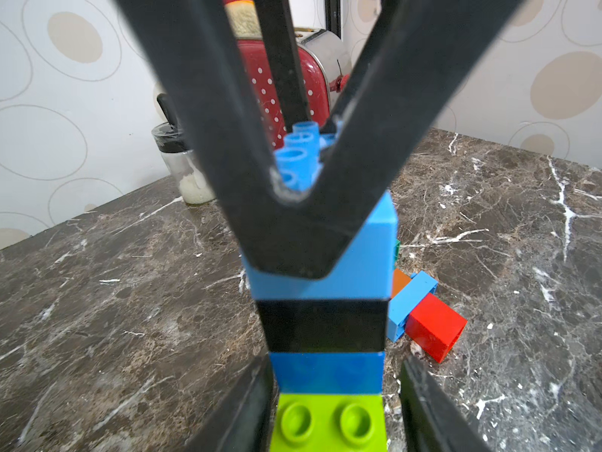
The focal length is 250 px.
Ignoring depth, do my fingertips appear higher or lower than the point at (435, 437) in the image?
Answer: higher
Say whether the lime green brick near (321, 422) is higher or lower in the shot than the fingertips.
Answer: lower
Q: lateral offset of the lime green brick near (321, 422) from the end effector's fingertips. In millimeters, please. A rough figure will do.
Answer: 4mm to the left
